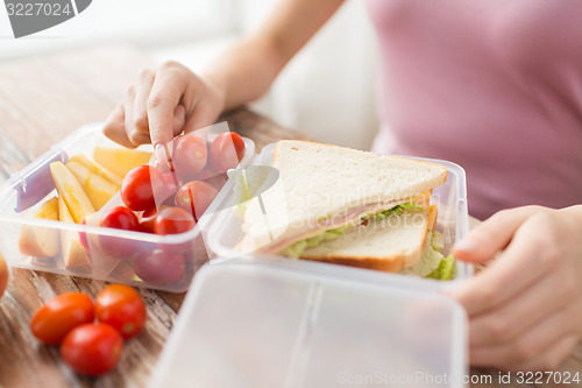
range to the cherry tomato @ [62, 317] (inches):
14.0
camera range gap the spot at [556, 132] over the spot at [137, 196] (inches):
4.8
depth excess of the spot at [566, 43] over the spot at [200, 287] (inches):
6.3
real distance the spot at [200, 287] to the cherry tomato @ [62, 317] (inches):
3.1
direct distance the spot at [566, 43]–the spot at [137, 196] (inches):
12.0
